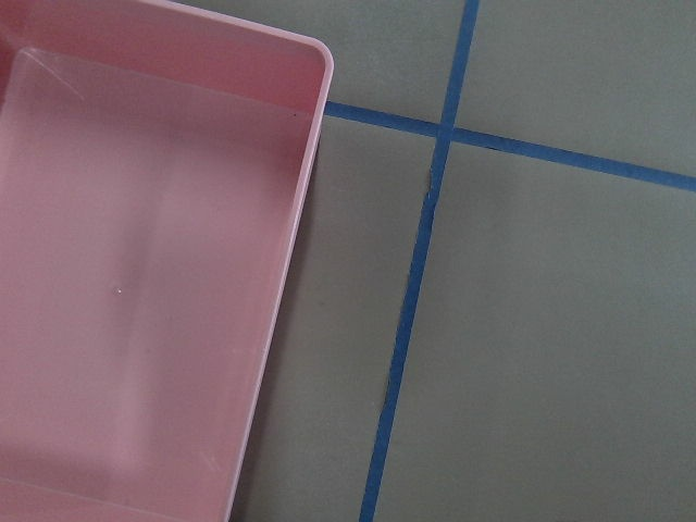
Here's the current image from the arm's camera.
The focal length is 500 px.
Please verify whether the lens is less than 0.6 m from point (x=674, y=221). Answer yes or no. Yes
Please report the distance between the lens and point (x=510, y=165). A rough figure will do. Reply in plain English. The range from the camera to point (x=510, y=165) is 0.37 m.
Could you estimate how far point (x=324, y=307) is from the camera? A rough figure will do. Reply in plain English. Point (x=324, y=307) lies at roughly 0.36 m from the camera.
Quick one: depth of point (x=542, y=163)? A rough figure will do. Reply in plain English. The camera is separated from point (x=542, y=163) by 0.37 m.
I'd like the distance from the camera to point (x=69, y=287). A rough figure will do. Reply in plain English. Point (x=69, y=287) appears at a camera distance of 0.36 m.
